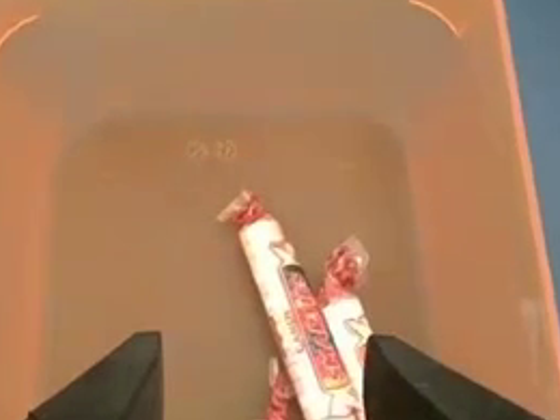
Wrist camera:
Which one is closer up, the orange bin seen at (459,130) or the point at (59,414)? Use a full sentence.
Of the two, the orange bin seen at (459,130) and the point at (59,414), the one nearest the camera is the point at (59,414).
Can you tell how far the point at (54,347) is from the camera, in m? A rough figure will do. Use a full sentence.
The camera is separated from the point at (54,347) by 0.19 metres.
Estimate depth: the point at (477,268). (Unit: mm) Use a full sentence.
From the viewpoint of this photo, the point at (477,268) is 170 millimetres away.
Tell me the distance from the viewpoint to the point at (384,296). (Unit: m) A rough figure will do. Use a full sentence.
The distance between the lens and the point at (384,296) is 0.20 metres.
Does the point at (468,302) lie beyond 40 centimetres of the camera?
No.
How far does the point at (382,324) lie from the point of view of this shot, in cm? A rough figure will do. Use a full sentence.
From the viewpoint of this photo, the point at (382,324) is 20 centimetres away.
